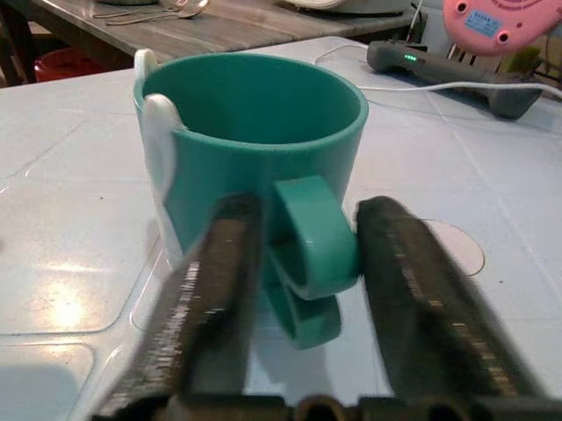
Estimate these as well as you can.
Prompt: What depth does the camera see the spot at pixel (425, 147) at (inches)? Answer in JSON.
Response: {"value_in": 12.1}

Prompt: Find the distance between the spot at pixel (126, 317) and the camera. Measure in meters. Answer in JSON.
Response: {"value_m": 0.155}

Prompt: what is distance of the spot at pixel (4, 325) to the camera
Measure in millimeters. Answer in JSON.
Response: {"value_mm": 149}

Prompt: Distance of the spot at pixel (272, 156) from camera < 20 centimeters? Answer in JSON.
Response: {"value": true}

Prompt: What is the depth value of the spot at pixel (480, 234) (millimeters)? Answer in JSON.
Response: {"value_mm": 220}

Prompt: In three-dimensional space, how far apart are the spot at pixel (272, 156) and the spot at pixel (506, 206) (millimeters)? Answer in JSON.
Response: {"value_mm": 222}

